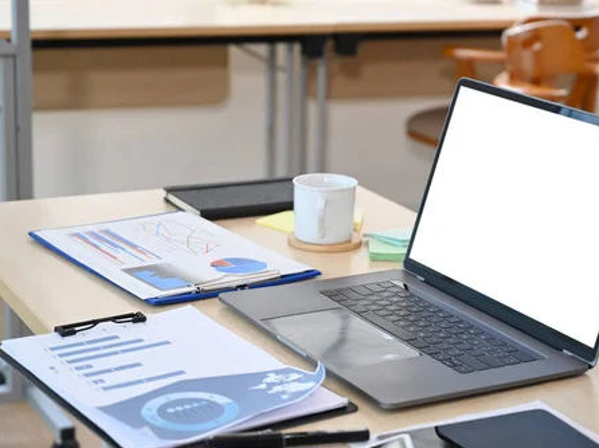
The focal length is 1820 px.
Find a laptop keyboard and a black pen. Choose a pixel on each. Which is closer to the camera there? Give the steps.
Laptop keyboard: at (429, 327), depth ≈ 176.6 cm
Black pen: at (282, 439), depth ≈ 149.8 cm
Compare the depths: 149.8 < 176.6
Closer: black pen
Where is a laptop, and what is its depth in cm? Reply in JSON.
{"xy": [486, 260], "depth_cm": 181.8}
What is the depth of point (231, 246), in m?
2.01
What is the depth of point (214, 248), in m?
1.99
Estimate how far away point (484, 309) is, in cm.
181.1
